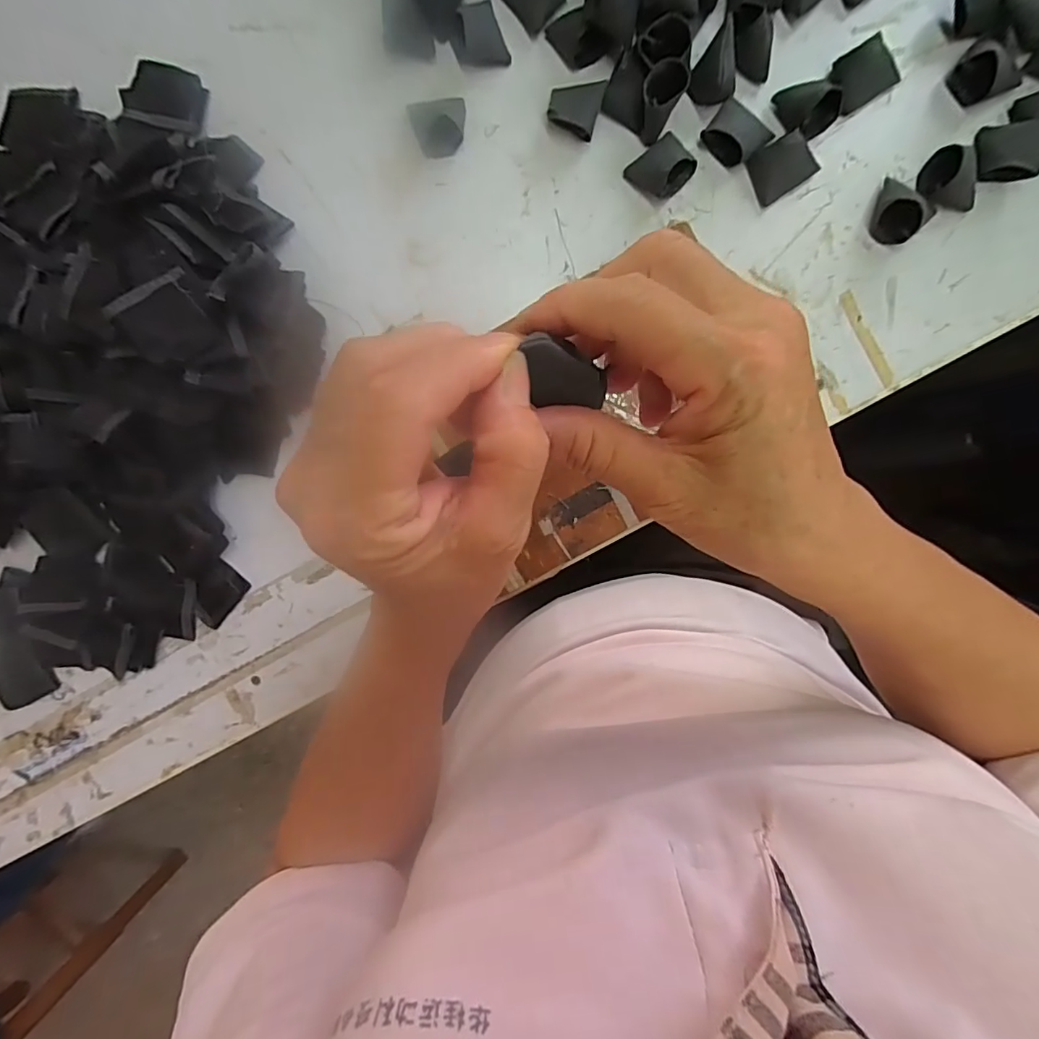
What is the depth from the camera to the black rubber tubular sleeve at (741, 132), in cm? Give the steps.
Edge pixels: (722, 103), (764, 145)
Physical span across the view ≈ 4.1 cm
Span in the image = √((764 − 722)² + (145 − 103)²) = 59 px
Focal length ≈ 520 px
Depth = focal length × physical span ÷ span in the image = 520 × 4.1 ÷ 59 = 36.1 cm
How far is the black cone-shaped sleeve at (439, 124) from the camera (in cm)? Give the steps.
Edge pixels: (437, 99), (437, 158)
Physical span across the view ≈ 4.3 cm
Span in the image = 158 − 99 = 59 px
Depth = focal length × physical span ÷ span in the image = 520 × 4.3 ÷ 59 = 37.9 cm
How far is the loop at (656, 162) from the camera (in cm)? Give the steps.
Edge pixels: (637, 190), (685, 148)
Physical span across the view ≈ 4.5 cm
Span in the image = √((685 − 637)² + (190 − 148)²) = 64 px
Depth = focal length × physical span ÷ span in the image = 520 × 4.5 ÷ 64 = 36.6 cm
